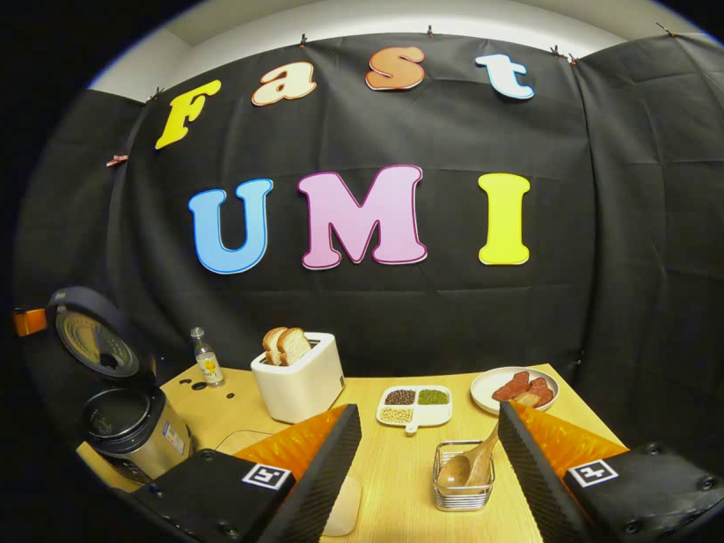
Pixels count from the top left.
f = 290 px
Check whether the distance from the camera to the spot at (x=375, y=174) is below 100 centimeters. Yes
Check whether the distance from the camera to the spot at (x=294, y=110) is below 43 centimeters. No
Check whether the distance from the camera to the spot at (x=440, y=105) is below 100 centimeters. Yes
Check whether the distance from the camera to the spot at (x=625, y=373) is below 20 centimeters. No
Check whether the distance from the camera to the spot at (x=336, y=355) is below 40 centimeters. No
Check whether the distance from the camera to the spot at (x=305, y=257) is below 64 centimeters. No
